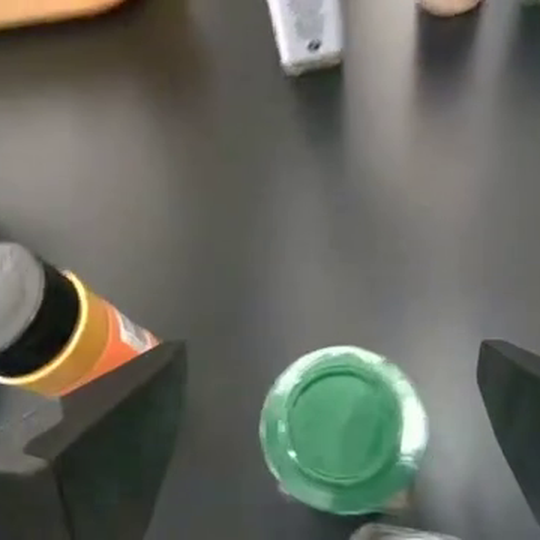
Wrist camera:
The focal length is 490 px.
In the photo, is the green-lidded spice jar further right or further left than the black lid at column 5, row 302? -> right
In the image, which vertical direction moves the gripper toward the green-lidded spice jar? -> down
When the black lid is moved to the green-lidded spice jar, is the motion up or down in the image? -> down
Quick check: if the gripper pushes 7 cm straight ahead, do the fingertips go beyond the black lid? True or false? -> true
